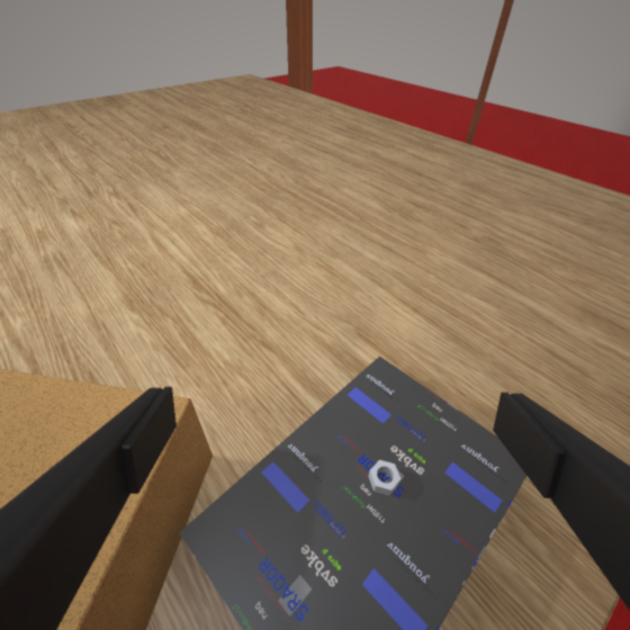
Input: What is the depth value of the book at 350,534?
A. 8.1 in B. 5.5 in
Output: A
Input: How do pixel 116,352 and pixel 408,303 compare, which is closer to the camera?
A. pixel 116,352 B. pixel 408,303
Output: A
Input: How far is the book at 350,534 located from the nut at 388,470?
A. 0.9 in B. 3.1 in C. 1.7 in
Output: C
